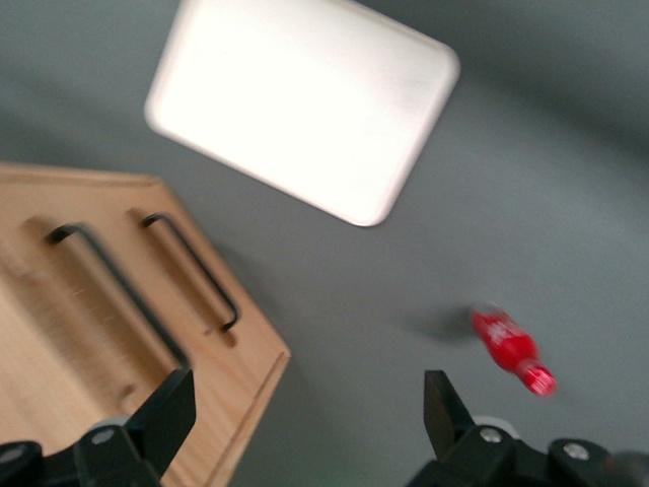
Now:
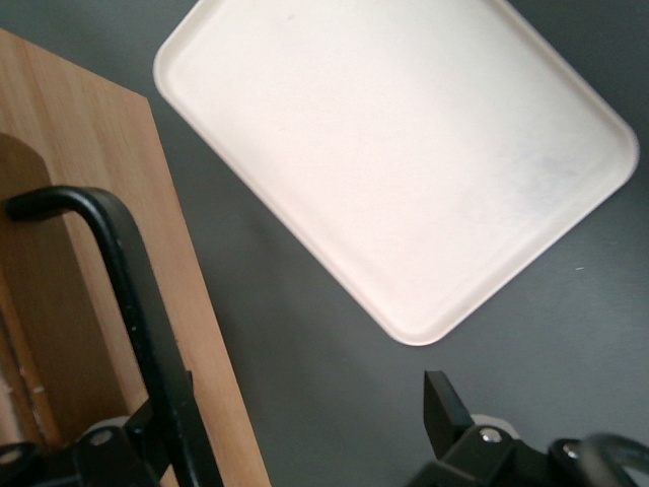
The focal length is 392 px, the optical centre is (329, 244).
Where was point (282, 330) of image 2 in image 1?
[287, 249]
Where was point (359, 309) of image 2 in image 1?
[330, 216]
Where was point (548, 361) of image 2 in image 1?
[456, 204]
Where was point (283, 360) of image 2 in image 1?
[294, 269]
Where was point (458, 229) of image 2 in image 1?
[370, 142]
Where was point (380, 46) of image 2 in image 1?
[282, 48]
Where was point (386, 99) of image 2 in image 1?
[298, 79]
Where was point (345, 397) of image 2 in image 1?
[342, 277]
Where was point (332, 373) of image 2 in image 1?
[328, 265]
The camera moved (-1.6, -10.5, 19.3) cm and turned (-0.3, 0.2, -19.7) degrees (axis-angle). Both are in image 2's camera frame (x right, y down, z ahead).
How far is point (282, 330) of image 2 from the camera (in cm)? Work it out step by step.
Match in image 1: (287, 249)
Lens distortion: small
Corrected for the turn = (287, 249) rotated by (0.3, -0.2, 19.7) degrees = (287, 232)
Disparity in y = 232 - 330 = -98 px
Pixels from centre = 232 - 244 = -12 px
Depth = (focal length * move down - pixels from centre * move ahead) / disparity = (392 * (-10.5) - (-12) * 19.3) / (-98) = (-4116 - (-231.6)) / (-98) = -3884.4 / (-98) = 39.6 cm
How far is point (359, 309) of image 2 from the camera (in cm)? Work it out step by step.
Match in image 1: (330, 216)
Lens distortion: small
Corrected for the turn = (330, 216) rotated by (0.3, -0.2, 19.7) degrees = (338, 216)
Disparity in y = 216 - 309 = -93 px
Pixels from centre = 216 - 244 = -28 px
Depth = (focal length * move down - pixels from centre * move ahead) / disparity = (392 * (-10.5) - (-28) * 19.3) / (-93) = (-4116 - (-540.4)) / (-93) = -3575.6 / (-93) = 38.4 cm
